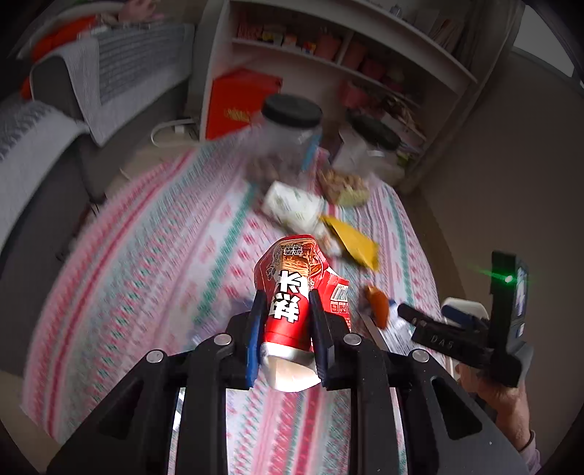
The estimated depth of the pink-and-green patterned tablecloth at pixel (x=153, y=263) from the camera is 25.8 cm.
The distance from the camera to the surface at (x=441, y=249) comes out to 83.5 cm.
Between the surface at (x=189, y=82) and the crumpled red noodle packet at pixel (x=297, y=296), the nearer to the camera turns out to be the crumpled red noodle packet at pixel (x=297, y=296).
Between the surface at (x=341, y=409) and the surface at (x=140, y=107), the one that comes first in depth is the surface at (x=341, y=409).
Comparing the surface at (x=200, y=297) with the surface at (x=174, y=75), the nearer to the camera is the surface at (x=200, y=297).
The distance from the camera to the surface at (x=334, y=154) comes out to 39.3 cm.
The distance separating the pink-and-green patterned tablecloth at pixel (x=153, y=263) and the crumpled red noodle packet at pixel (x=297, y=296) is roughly 23.7 cm.
